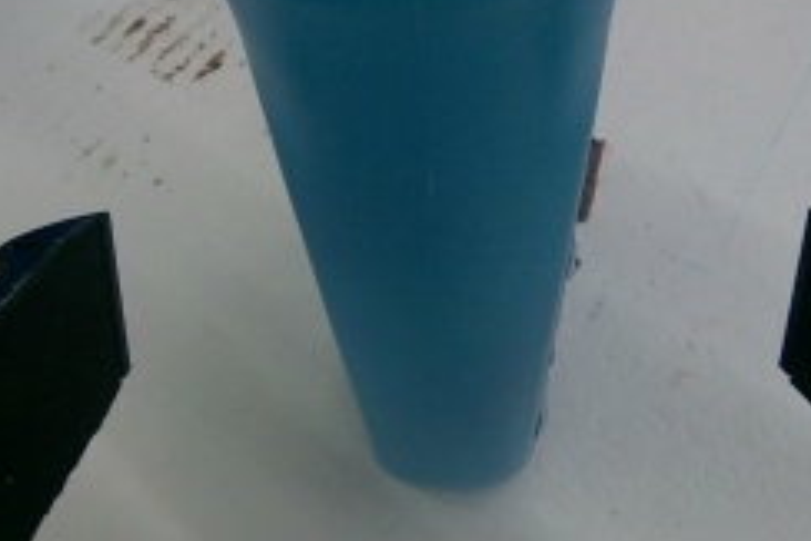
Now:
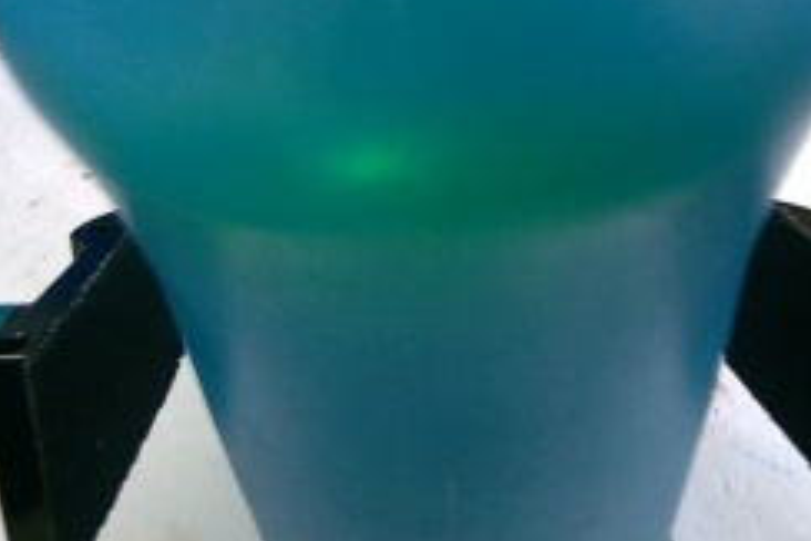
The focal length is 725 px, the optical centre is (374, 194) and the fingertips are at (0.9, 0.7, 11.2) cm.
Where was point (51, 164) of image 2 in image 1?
[61, 31]
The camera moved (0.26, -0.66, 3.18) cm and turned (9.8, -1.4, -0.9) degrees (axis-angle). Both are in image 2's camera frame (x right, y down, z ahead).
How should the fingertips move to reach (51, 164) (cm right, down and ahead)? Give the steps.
In image 1: (61, 31)
Lens distortion: small
With the camera's turn undone = (61, 31) rotated by (-9.8, 1.4, 0.9) degrees = (90, 154)
Shift in x = 90 - 51 = 39 px
Pixels from centre = 90 - 374 = -284 px
Depth = (focal length * move right - pixels from centre * move ahead) / shift = (725 * 0.26 - (-284) * 3.18) / 39 = (188.5 - (-903.12)) / 39 = 1091.62 / 39 = 28.0 cm
Right of the camera = (x - centre x) * depth / focal length = (51 - 374) * 28.0 / 725 = -12.5 cm
Down from the camera = (y - centre y) * depth / focal length = (164 - 194) * 28.0 / 725 = -1.2 cm
From the fingertips = (right, down, depth) - fingertips = (-12.5, -1.2, 28.0) - (0.9, 0.7, 11.2) = (-13.4, -1.9, 16.8) cm
Between the fingers? no
